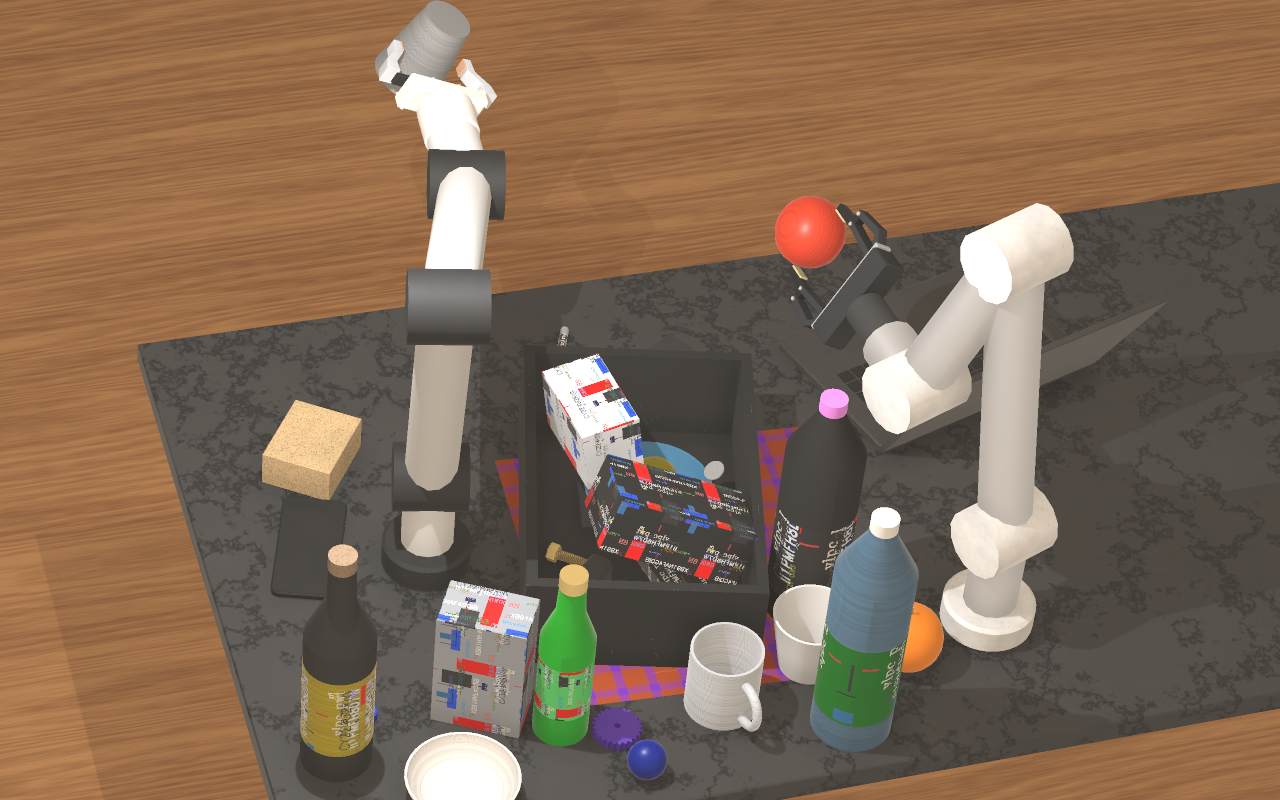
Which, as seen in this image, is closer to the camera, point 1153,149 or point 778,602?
point 778,602

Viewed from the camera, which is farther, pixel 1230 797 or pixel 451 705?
pixel 1230 797

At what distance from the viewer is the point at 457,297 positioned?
3687 millimetres

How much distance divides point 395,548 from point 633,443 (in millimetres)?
287

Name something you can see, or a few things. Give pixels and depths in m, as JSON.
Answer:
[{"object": "bolt", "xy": [562, 555], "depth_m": 4.139}, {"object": "box", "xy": [670, 520], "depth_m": 4.000}]

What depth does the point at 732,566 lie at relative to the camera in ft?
13.273

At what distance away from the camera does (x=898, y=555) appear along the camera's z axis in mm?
3817

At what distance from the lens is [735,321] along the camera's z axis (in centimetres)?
447.1

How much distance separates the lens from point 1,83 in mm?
5909

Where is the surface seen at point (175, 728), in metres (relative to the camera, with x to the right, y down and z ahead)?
(-0.618, 0.437, 4.951)

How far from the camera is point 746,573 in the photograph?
4.100 meters

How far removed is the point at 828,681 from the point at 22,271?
6.770 feet

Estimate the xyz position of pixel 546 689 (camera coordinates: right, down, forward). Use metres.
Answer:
(-0.098, 0.304, 3.903)

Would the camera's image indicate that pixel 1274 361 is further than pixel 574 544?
Yes

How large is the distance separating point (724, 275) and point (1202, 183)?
5.419ft

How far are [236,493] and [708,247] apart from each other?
169.3 cm

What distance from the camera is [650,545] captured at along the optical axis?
401.2 centimetres

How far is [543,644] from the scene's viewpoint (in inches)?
152.32
